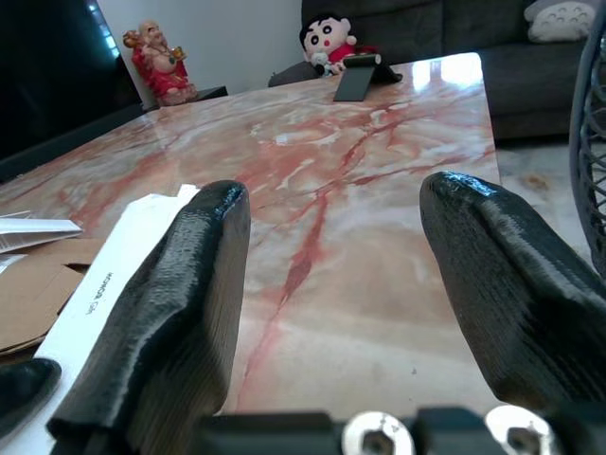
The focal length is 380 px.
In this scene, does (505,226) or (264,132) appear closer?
(505,226)

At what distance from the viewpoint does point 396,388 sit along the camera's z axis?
0.576 feet

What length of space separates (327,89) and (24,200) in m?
0.525

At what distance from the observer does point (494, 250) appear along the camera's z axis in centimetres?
6.5

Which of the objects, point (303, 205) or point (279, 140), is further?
point (279, 140)

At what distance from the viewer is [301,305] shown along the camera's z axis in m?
0.235

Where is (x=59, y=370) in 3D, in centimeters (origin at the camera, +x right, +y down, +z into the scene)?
(-12.9, 7.6, 20.5)

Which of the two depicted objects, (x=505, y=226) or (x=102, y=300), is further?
(x=102, y=300)

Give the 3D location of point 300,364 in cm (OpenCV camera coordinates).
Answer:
(-0.1, 7.1, 19.9)

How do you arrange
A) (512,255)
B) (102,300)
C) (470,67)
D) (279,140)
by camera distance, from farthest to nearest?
(470,67)
(279,140)
(102,300)
(512,255)

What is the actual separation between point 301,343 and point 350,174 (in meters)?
0.203

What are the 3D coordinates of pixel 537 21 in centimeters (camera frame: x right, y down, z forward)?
(98.0, -85.6, 159.7)

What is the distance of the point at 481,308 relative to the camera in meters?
0.071

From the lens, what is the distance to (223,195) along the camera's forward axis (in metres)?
0.081

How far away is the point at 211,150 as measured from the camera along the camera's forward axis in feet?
1.833

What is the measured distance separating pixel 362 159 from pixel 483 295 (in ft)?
1.107

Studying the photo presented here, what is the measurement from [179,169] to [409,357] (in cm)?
42.4

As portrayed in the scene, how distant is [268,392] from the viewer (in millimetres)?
190

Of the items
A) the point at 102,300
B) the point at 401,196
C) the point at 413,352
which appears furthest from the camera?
the point at 401,196

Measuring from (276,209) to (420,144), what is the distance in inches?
6.52

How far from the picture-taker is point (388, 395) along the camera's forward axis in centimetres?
17.3

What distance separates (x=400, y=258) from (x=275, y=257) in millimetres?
90

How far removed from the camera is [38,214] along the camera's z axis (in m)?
0.502
